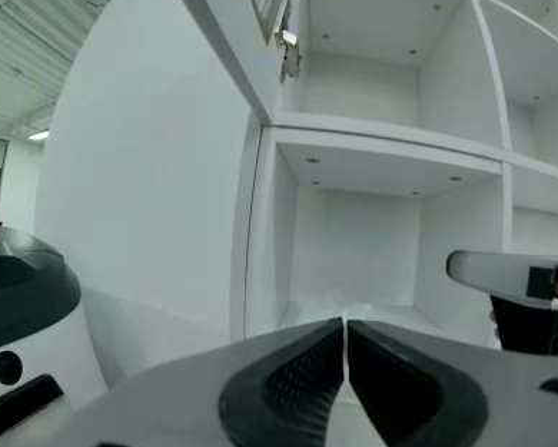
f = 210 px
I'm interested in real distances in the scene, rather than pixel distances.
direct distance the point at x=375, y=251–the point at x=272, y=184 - 297 millimeters
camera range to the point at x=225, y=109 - 529 millimeters
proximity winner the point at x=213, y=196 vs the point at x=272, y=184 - the point at x=272, y=184
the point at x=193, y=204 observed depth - 549 millimeters
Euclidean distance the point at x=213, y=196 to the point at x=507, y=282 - 552 millimeters
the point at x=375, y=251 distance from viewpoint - 407 millimeters
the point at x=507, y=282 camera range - 82 millimeters
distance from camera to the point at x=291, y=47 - 198 millimeters
